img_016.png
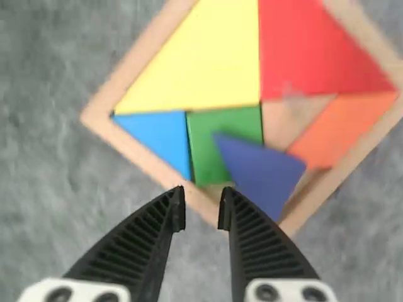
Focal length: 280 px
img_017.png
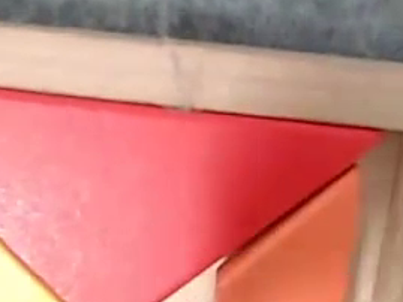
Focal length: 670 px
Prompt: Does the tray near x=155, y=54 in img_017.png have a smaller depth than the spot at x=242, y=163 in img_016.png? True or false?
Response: true

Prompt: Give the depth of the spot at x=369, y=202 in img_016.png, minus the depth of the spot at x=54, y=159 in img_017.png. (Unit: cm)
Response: 3.9 centimeters

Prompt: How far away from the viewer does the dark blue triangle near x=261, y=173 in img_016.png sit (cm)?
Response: roughly 14.1 centimeters

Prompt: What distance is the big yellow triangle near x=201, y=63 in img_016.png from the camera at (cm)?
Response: roughly 13.1 centimeters

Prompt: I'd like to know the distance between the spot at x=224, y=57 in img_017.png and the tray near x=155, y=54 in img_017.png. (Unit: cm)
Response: roughly 1.2 centimeters

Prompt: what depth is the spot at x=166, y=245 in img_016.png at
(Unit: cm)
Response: roughly 10.4 centimeters

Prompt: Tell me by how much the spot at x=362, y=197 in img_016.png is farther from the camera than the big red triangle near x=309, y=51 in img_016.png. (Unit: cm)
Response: roughly 3.0 centimeters

